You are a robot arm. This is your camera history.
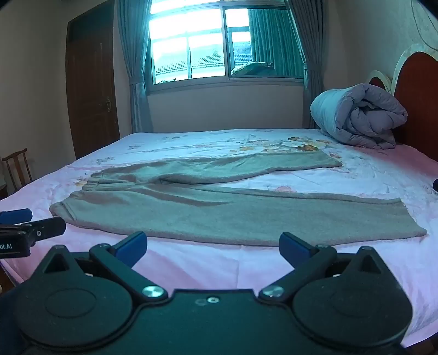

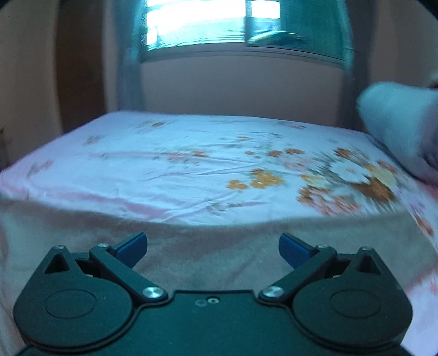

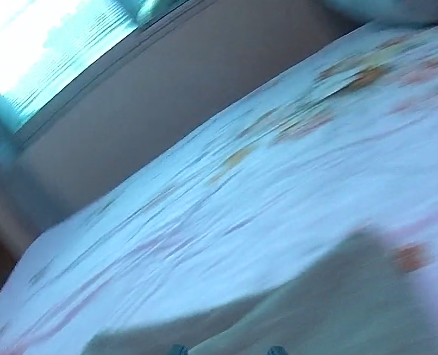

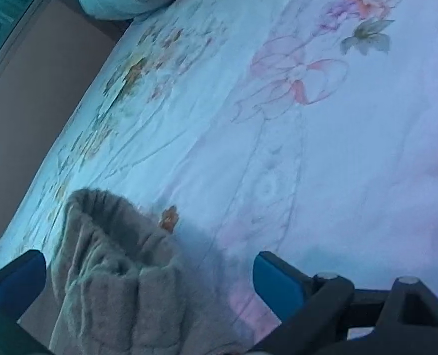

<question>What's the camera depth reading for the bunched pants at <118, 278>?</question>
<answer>0.6 feet</answer>
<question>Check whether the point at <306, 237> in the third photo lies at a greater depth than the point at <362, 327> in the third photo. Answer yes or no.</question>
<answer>yes</answer>
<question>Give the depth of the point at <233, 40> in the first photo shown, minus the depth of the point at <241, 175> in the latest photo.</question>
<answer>4.8 feet</answer>
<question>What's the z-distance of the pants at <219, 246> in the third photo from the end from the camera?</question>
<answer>0.8 feet</answer>
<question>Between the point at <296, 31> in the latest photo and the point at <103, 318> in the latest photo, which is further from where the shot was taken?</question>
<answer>the point at <296, 31> in the latest photo</answer>
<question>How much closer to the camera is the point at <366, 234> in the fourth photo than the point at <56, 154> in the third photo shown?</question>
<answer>5.6 feet</answer>
